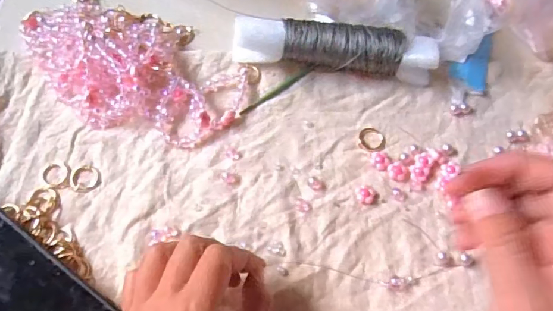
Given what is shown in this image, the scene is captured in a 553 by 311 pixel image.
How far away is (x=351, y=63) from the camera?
1.277 feet

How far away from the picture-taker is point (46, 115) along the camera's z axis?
38.4 cm

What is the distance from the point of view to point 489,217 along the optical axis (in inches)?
9.29

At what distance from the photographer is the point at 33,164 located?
0.365m

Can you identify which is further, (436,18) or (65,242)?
(436,18)

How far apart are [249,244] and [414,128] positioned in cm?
17.7

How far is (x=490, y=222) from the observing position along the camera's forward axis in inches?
9.27

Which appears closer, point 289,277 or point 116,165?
point 289,277

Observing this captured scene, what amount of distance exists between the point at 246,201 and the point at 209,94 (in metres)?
0.109

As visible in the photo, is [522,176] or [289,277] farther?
[289,277]

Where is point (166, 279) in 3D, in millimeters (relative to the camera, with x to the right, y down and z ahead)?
(-66, 75, 267)

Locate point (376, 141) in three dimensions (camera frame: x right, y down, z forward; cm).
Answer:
(8.6, -1.2, 38.2)

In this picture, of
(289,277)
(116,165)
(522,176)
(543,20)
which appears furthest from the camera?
(543,20)

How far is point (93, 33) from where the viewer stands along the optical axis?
378mm

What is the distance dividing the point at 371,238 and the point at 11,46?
0.376 metres

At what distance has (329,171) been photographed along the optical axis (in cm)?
37.0

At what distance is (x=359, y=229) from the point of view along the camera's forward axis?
35.0 centimetres

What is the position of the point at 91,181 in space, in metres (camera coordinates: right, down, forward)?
(-0.152, 0.021, 0.360)

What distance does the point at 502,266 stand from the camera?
21.6 cm

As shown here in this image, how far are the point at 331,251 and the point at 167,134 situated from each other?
0.168 metres

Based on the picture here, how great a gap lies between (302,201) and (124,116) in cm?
17.3

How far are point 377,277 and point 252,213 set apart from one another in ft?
0.352

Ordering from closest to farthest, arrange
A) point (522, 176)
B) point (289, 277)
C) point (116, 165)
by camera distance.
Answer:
point (522, 176) → point (289, 277) → point (116, 165)
